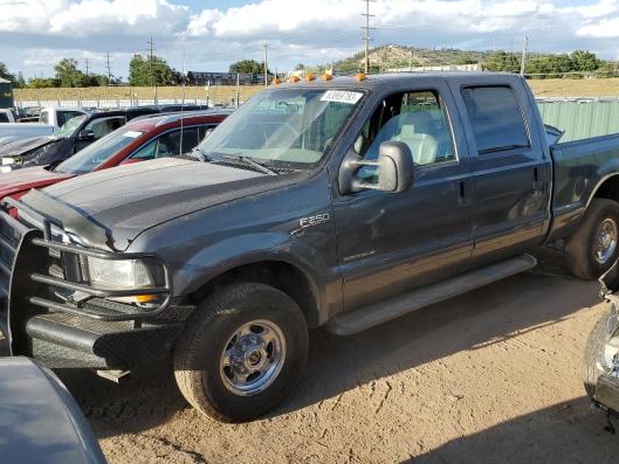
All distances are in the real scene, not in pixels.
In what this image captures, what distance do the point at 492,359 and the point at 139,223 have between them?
2.75 meters

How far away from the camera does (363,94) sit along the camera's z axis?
13.8 ft

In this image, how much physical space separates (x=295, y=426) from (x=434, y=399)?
943 mm

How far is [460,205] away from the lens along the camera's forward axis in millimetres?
4545

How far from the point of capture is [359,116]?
4080mm

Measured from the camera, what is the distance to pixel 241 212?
3444mm

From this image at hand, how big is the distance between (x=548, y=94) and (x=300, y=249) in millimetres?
38186

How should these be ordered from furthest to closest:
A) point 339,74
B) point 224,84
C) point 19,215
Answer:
point 224,84, point 339,74, point 19,215

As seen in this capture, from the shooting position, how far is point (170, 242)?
3.15 meters

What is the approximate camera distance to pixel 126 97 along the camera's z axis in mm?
48167

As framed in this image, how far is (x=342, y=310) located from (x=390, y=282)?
0.44 m

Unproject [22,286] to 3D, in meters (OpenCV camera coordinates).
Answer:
(-1.59, 0.30, 3.35)

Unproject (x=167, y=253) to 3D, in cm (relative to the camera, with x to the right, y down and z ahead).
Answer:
(-73, 11, 313)

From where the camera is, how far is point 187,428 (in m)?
3.60

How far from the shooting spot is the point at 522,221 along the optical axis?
202 inches

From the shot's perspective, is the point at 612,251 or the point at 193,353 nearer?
the point at 193,353

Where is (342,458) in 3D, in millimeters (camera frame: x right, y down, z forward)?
(180, 1244, 3298)

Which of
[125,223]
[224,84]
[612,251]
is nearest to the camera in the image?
[125,223]

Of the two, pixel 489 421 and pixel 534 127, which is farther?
pixel 534 127

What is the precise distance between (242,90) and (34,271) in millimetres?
55750

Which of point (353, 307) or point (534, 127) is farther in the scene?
point (534, 127)

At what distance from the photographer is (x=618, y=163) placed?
239 inches

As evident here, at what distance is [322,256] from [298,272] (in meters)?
0.18
